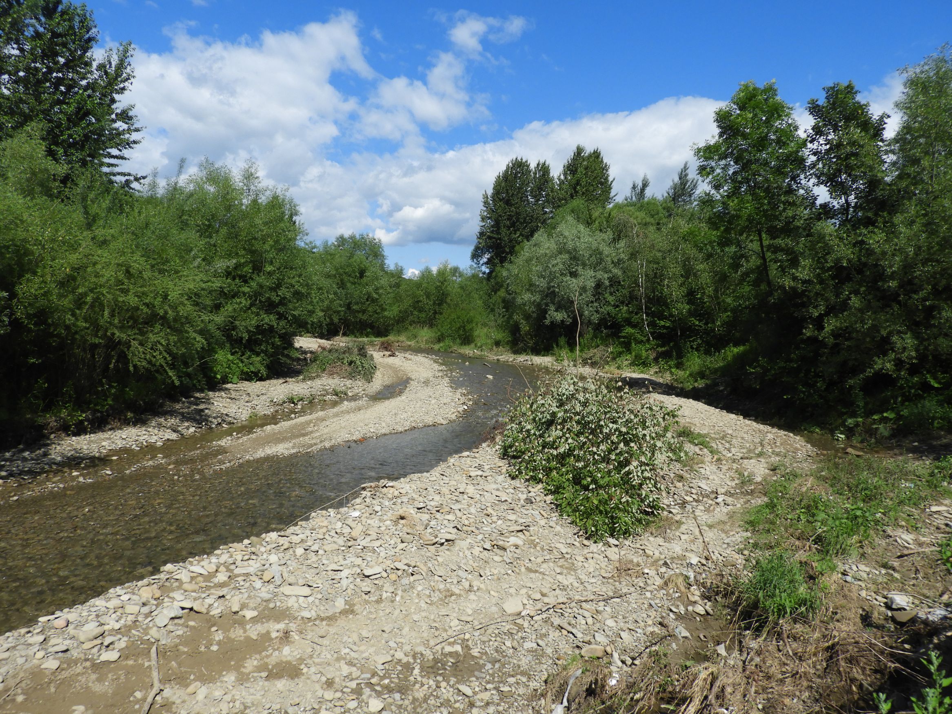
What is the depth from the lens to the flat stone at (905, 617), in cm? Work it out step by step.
Edges: (890, 615), (917, 612)
True size parallel to the image plane ≈ 31.5 cm
Size in the image = √((917 - 890)² + (615 - 612)²) = 27 px
Focal length ≈ 490 px
Depth = focal length · true size / size in the image = 490 · 31.5 / 27 = 571.7 cm
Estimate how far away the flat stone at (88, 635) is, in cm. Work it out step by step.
Edges: (76, 637), (104, 631)
True size parallel to the image plane ≈ 33.8 cm
Size in the image = √((104 - 76)² + (637 - 631)²) = 29 px
Depth = focal length · true size / size in the image = 490 · 33.8 / 29 = 571.1 cm
